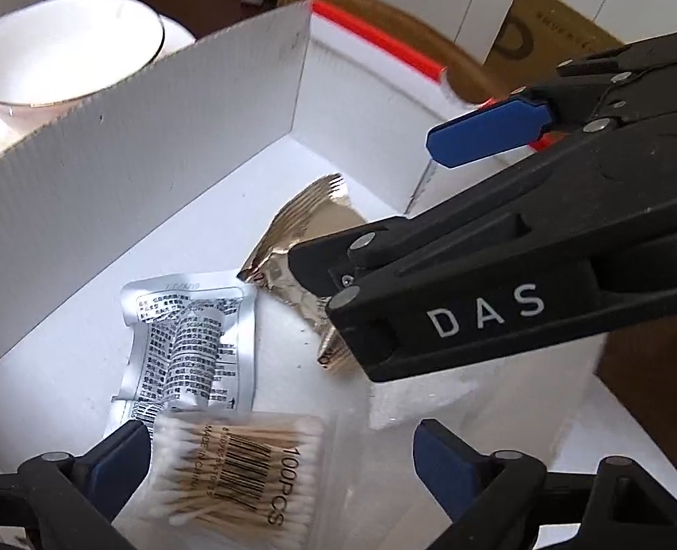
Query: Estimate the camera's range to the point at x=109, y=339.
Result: Approximately 9.4 in.
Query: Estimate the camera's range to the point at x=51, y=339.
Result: Approximately 9.0 in.
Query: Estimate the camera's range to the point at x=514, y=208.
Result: Approximately 3.4 in.
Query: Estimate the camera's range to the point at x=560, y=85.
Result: Approximately 5.7 in.
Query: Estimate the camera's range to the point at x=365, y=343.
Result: Approximately 3.8 in.
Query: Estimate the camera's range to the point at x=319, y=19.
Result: Approximately 10.4 in.
